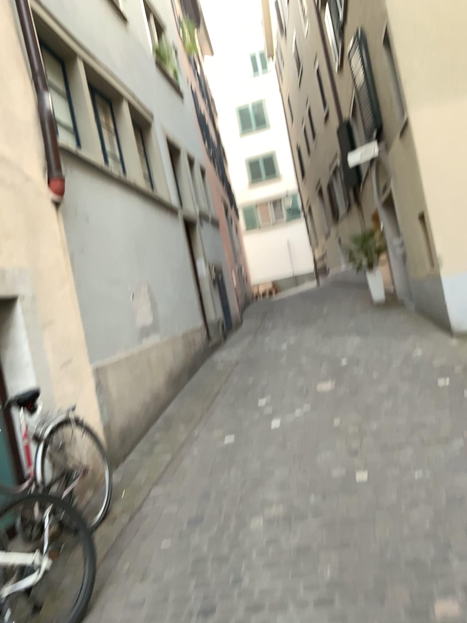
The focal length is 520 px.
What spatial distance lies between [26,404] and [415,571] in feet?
7.19

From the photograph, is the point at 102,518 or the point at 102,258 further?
the point at 102,258

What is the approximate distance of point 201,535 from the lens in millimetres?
2869

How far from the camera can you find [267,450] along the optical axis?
13.0ft

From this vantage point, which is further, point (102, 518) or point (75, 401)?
point (75, 401)

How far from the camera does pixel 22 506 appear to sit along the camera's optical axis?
2.27 metres

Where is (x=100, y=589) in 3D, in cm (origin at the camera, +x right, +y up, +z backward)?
(-66, -136, -256)

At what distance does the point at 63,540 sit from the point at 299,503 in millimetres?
1344

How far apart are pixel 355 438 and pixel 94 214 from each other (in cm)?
293

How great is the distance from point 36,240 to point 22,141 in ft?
2.18

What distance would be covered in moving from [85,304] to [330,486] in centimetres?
235

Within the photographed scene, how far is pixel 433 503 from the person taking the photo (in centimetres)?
274

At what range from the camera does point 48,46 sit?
4.39 m

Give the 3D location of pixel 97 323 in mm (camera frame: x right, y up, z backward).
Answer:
(-1143, -116, -4359)

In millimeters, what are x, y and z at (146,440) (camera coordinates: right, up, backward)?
(-797, -1178, -4715)

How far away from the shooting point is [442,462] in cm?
319

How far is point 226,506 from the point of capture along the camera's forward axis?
10.4ft

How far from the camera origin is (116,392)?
177 inches

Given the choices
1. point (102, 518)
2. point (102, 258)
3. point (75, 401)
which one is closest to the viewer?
point (102, 518)

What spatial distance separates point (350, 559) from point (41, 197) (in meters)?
2.96

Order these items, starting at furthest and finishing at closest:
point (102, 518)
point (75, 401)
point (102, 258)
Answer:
point (102, 258) > point (75, 401) > point (102, 518)

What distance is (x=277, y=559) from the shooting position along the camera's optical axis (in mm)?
2508
